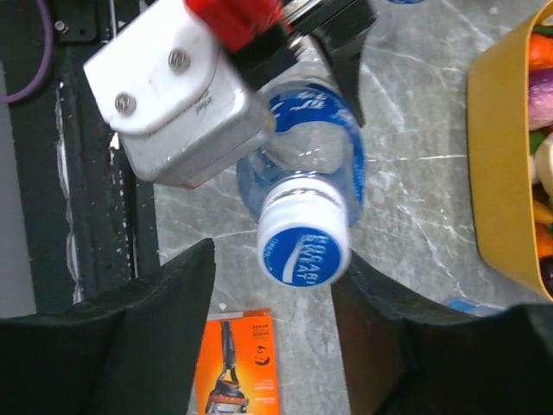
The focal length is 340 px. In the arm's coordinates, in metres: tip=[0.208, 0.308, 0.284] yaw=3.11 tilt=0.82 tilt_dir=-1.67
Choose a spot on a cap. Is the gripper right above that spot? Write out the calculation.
Cap: at (304, 252)
Going straight down, the gripper lands at: (270, 247)
Gap right in the image ~ 0.009 m
Gap up in the image ~ 0.007 m
Image right, in the arm's axes = (cos(yaw), sin(yaw)) = (cos(3.11), sin(3.11)) = (-1.000, 0.032)
Image up, in the arm's axes = (-sin(yaw), cos(yaw)) = (-0.032, -1.000)
Move = gap right * image right + gap up * image up = 0.009 * (-1.000, 0.032) + 0.007 * (-0.032, -1.000) = (-0.009, -0.007) m
Goal = tip + move = (0.208, 0.308) + (-0.009, -0.007) = (0.199, 0.301) m
Distance to move = sqrt((-0.009)**2 + (-0.007)**2) = 0.011 m
Lined up (within 0.02 m)? 0.011 < 0.02, so yes
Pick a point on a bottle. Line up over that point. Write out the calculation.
Bottle: at (302, 181)
Going straight down, the gripper lands at: (270, 247)
Gap right in the image ~ 0.010 m
Gap up in the image ~ 0.028 m
Image right, in the arm's axes = (cos(yaw), sin(yaw)) = (cos(3.11), sin(3.11)) = (-1.000, 0.032)
Image up, in the arm's axes = (-sin(yaw), cos(yaw)) = (-0.032, -1.000)
Move = gap right * image right + gap up * image up = 0.010 * (-1.000, 0.032) + 0.028 * (-0.032, -1.000) = (-0.011, -0.028) m
Goal = tip + move = (0.208, 0.308) + (-0.011, -0.028) = (0.197, 0.280) m
Distance to move = sqrt((-0.011)**2 + (-0.028)**2) = 0.030 m
Lined up before the move (within 0.02 m)? 0.030 >= 0.02, so no
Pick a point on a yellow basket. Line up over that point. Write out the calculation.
Yellow basket: at (498, 77)
Going straight down, the gripper lands at: (270, 247)
Gap right in the image ~ 0.242 m
Gap up in the image ~ 0.141 m
Image right, in the arm's axes = (cos(yaw), sin(yaw)) = (cos(3.11), sin(3.11)) = (-1.000, 0.032)
Image up, in the arm's axes = (-sin(yaw), cos(yaw)) = (-0.032, -1.000)
Move = gap right * image right + gap up * image up = 0.242 * (-1.000, 0.032) + 0.141 * (-0.032, -1.000) = (-0.247, -0.133) m
Goal = tip + move = (0.208, 0.308) + (-0.247, -0.133) = (-0.039, 0.175) m
Distance to move = sqrt((-0.247)**2 + (-0.133)**2) = 0.281 m
Lined up before the move (within 0.02 m)? 0.281 >= 0.02, so no
